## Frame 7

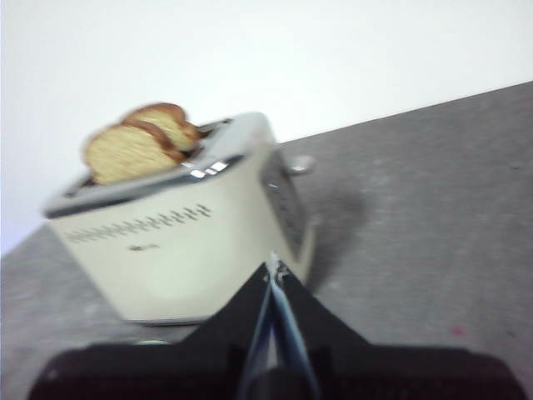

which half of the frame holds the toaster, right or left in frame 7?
left

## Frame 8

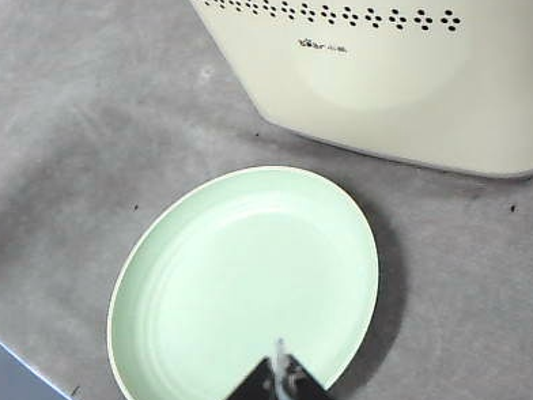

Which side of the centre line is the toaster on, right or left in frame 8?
right

